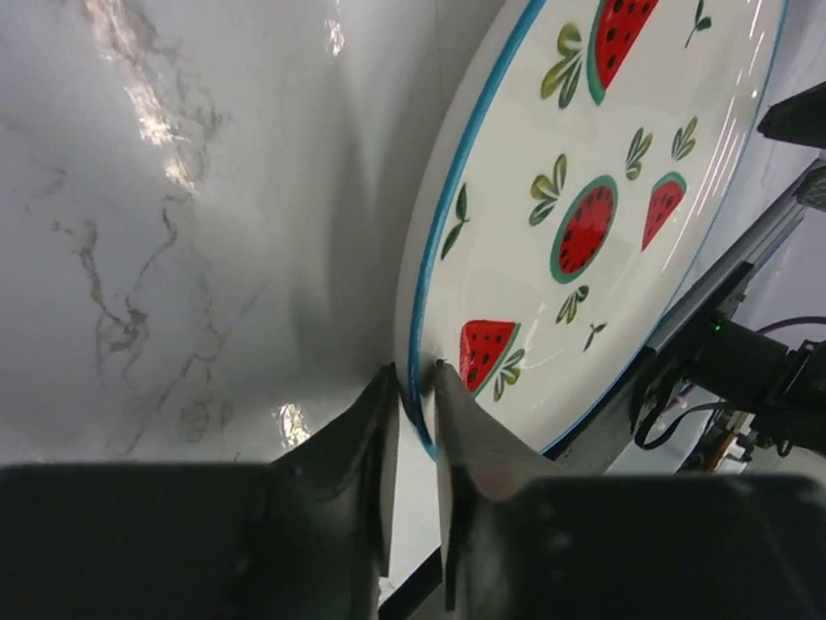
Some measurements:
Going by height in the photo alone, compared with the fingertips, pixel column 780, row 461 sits lower.
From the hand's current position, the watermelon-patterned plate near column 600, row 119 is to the right.
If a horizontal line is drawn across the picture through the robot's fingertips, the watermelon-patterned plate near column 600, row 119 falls above it.
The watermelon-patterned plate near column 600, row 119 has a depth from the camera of 15.6 centimetres.
